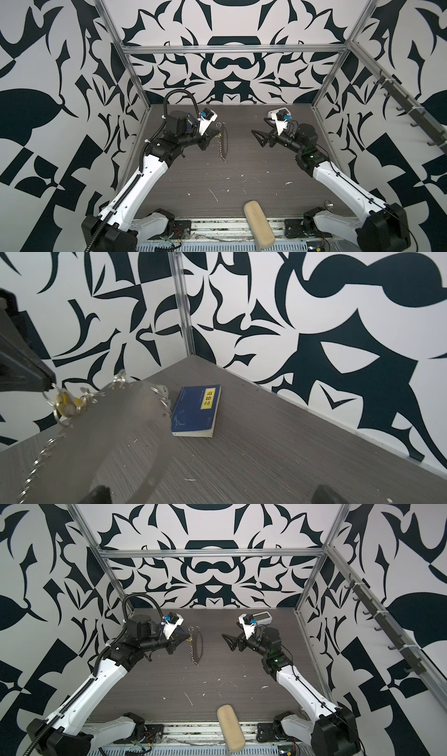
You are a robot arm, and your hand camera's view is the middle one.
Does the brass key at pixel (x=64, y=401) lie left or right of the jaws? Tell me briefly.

Left, as far as I can tell.

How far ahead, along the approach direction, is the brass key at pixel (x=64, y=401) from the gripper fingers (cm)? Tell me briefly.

Roughly 9.8 cm.

